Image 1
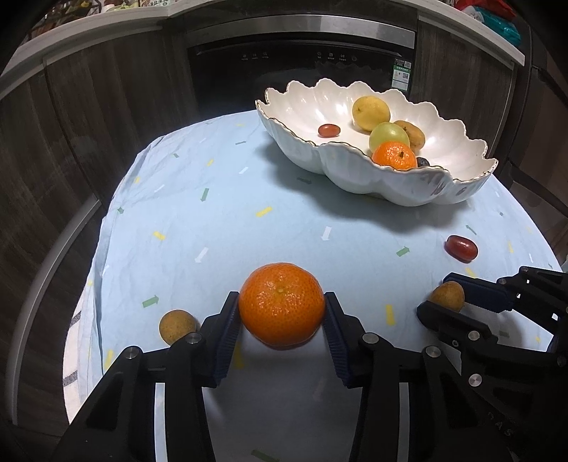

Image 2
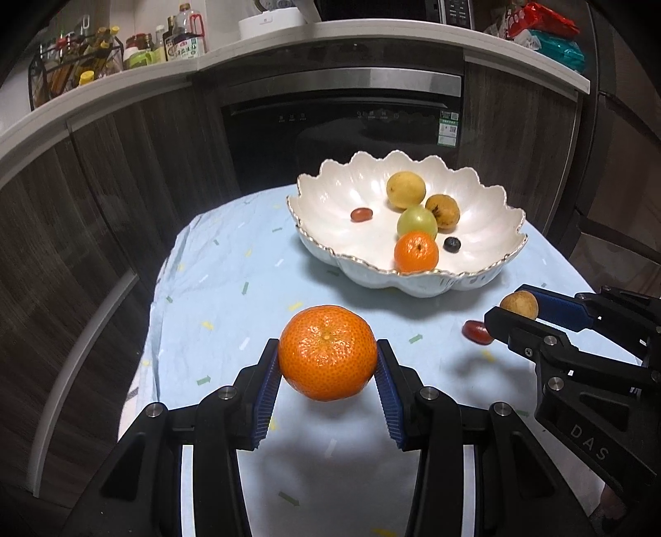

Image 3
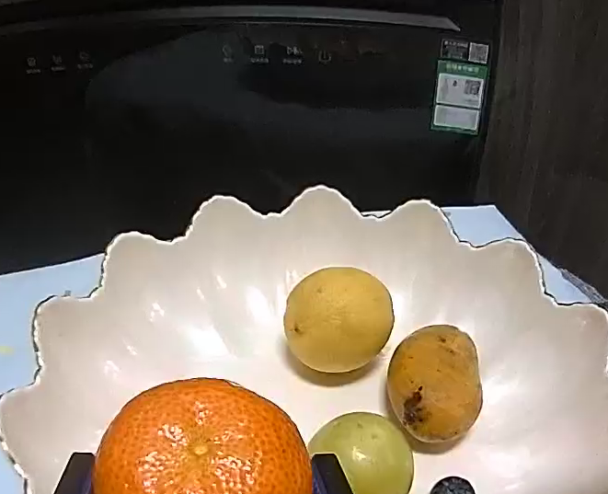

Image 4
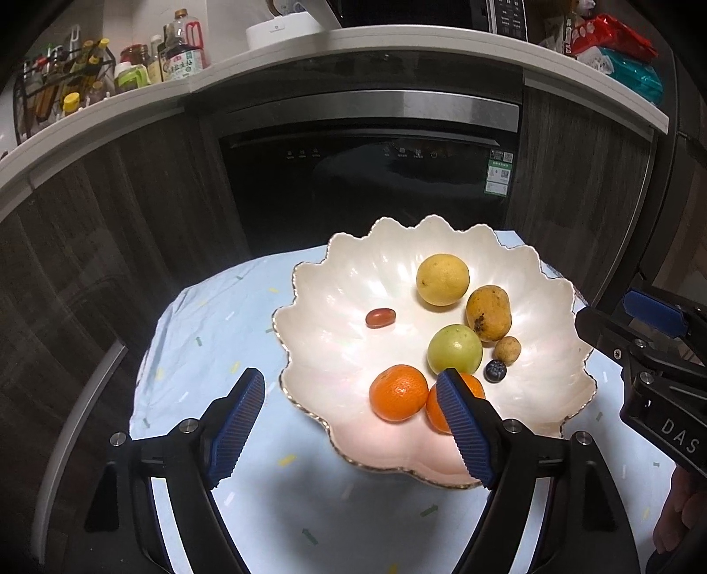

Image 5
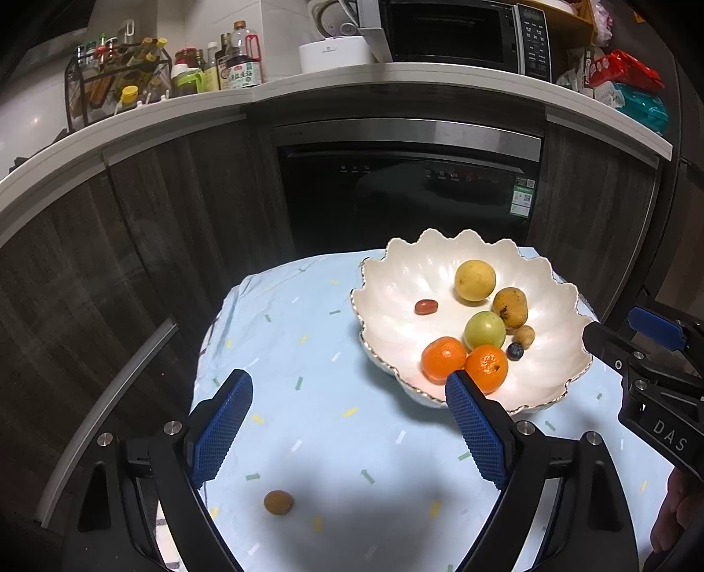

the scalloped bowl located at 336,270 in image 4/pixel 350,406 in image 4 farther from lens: the scalloped bowl located at 336,270 in image 4
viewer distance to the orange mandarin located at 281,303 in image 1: 9.6 cm
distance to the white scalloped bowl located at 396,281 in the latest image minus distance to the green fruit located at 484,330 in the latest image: 8.8 cm
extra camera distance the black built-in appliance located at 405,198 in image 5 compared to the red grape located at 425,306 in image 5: 22.0 cm
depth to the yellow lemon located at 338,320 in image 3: 27.0 cm
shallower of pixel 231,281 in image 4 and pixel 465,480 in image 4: pixel 465,480 in image 4
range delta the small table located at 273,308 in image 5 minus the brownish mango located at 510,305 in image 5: 8.4 cm
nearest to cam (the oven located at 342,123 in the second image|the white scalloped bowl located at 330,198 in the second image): the white scalloped bowl
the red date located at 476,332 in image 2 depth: 19.6 cm
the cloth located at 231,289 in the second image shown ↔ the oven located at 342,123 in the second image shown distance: 45.5 cm
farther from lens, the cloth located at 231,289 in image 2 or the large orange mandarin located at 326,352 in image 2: the cloth
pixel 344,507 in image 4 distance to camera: 15.8 cm
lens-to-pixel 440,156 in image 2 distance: 49.3 cm
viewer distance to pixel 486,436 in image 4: 6.8 cm
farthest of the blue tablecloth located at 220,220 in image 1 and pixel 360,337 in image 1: the blue tablecloth located at 220,220 in image 1
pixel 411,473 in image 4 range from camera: 12.8 cm
